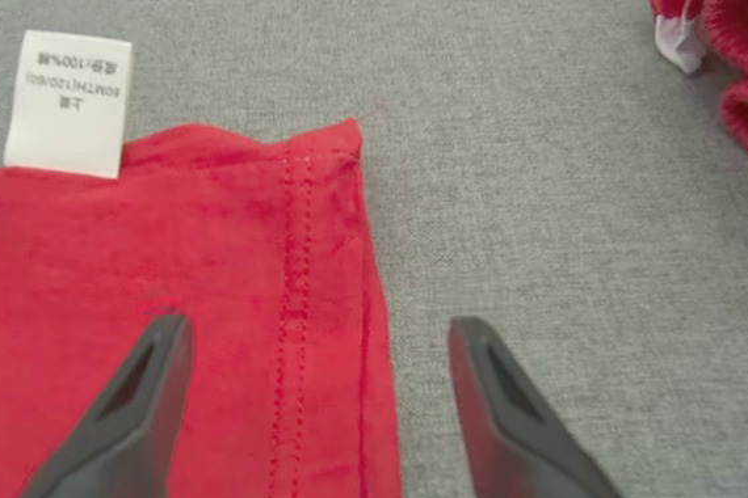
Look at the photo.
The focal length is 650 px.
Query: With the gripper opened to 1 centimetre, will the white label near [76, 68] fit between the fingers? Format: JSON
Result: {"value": false}
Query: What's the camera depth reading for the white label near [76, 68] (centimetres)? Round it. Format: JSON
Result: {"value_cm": 15}
